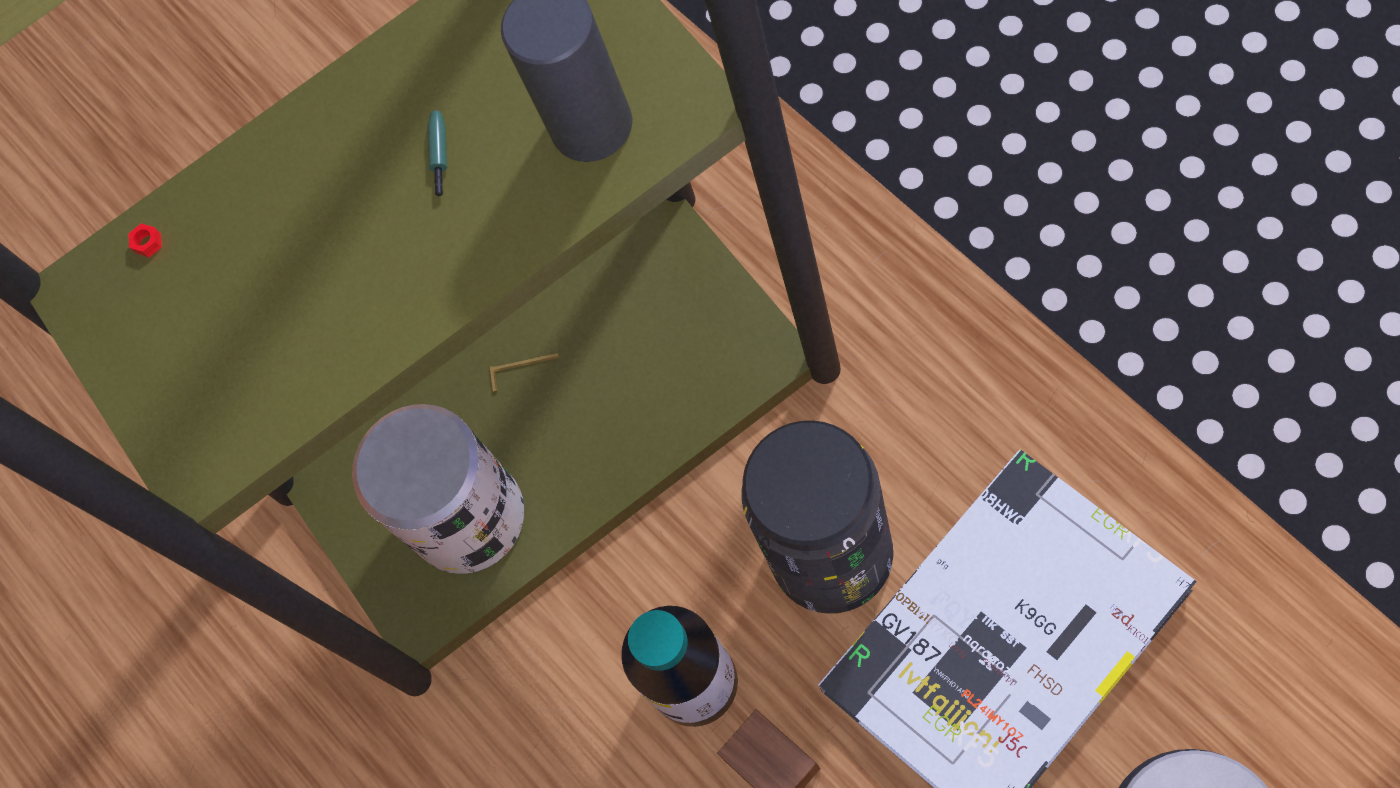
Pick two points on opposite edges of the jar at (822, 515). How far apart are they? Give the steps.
Real span ≈ 7.1 cm
Opposite edges: (752, 530), (883, 503)
Span in pixels = √((883 − 752)² + (530 − 503)²) = 134 px
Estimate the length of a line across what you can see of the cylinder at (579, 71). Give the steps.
Real span ≈ 3.7 cm
Opposite edges: (528, 91), (610, 59)
Span in pixels = √((610 − 528)² + (91 − 59)²) = 88 px
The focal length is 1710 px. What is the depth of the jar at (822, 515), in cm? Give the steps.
Depth = focal length × real span / span in pixels = 1710 × 7.1 / 134 = 90.6 cm
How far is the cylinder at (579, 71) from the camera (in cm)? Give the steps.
Depth = focal length × real span / span in pixels = 1710 × 3.7 / 88 = 71.9 cm
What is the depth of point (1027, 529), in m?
1.000
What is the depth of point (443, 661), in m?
1.052
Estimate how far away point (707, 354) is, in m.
1.075
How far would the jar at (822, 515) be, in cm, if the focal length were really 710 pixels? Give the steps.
Depth = focal length × real span / span in pixels = 710 × 7.1 / 134 = 37.6 cm
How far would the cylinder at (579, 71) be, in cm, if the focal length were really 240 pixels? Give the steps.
Depth = focal length × real span / span in pixels = 240 × 3.7 / 88 = 10.1 cm
